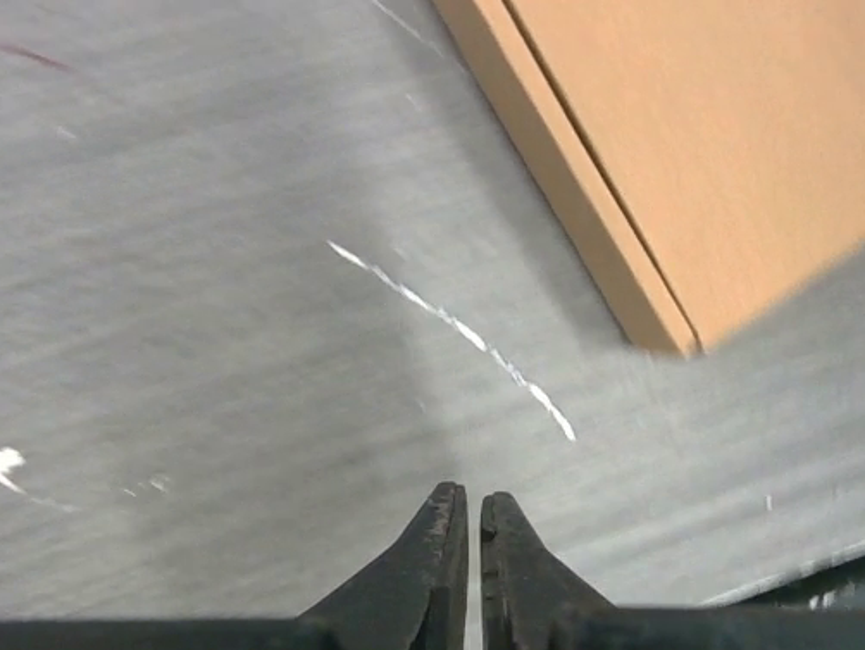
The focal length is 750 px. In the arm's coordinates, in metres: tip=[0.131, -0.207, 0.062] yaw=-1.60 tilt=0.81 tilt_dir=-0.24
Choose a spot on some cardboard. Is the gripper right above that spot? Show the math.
Cardboard: pixel (738, 130)
Going straight down, the gripper lands at: (430, 470)
Error right in the picture ≈ 0.064 m
Error up in the picture ≈ 0.082 m
Picture right, in the arm's axes = (cos(yaw), sin(yaw)) = (cos(-1.60), sin(-1.60)) = (-0.029, -1.000)
Picture up, in the arm's axes = (-sin(yaw), cos(yaw)) = (1.000, -0.029)
Move = error right × picture right + error up × picture up = 0.064 × (-0.029, -1.000) + 0.082 × (1.000, -0.029) = (0.080, -0.066) m
Goal = tip + move = (0.131, -0.207) + (0.080, -0.066) = (0.211, -0.273) m
Length of the move = √(0.080² + (-0.066)²) = 0.104 m
Lined up (within 0.02 m)? 0.104 ≥ 0.02, so no
